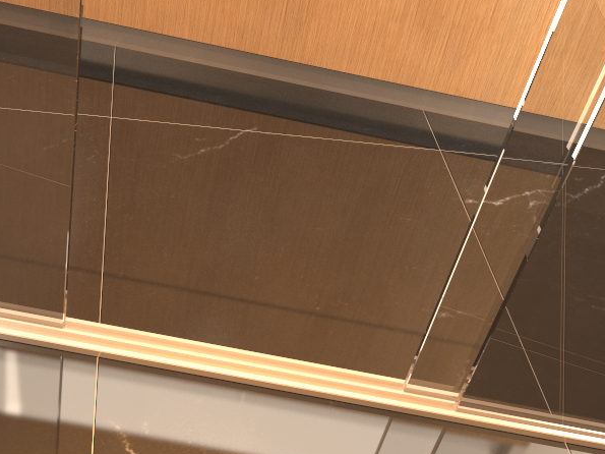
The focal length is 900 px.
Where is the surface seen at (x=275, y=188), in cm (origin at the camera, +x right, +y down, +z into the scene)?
(-8, -10, 246)

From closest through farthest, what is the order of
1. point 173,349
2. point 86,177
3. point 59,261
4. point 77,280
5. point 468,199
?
point 59,261
point 173,349
point 77,280
point 86,177
point 468,199

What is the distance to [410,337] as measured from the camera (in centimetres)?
211

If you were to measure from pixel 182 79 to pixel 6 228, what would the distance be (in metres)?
1.19

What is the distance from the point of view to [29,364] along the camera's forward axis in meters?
1.82

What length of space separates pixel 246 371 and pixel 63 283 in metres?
0.42

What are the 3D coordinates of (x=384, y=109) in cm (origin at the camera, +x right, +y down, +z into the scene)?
(27, -38, 292)

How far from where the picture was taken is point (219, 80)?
2849 millimetres

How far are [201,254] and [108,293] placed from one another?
268 mm

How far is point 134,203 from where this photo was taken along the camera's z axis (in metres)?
2.29

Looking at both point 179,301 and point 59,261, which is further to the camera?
point 179,301

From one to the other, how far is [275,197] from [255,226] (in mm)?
144

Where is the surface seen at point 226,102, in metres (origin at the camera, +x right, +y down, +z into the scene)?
(-0.23, -0.38, 2.76)

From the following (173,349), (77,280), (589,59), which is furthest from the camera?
(77,280)

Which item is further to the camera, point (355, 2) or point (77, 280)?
point (355, 2)

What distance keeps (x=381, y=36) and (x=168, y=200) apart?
0.89 m

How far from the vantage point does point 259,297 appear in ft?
6.93

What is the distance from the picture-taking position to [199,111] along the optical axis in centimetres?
269

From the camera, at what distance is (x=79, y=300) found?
78.1 inches

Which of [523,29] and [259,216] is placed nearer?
[259,216]

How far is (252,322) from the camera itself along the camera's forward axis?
2044 millimetres

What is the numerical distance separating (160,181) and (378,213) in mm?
598

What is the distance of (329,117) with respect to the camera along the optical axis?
2812 millimetres
